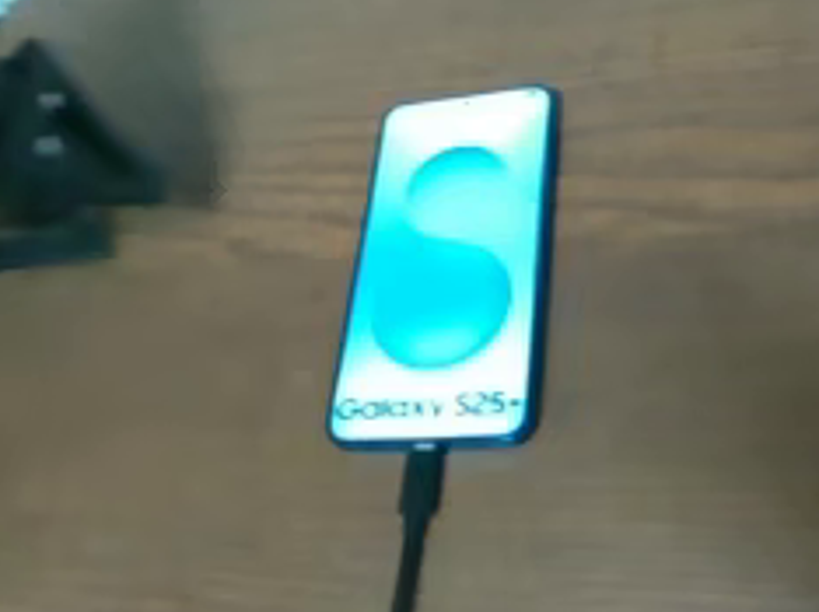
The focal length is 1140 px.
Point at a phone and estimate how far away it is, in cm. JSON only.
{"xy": [435, 386], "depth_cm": 40.0}
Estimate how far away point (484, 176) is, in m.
0.45
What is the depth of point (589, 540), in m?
0.36
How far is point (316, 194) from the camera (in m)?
0.48
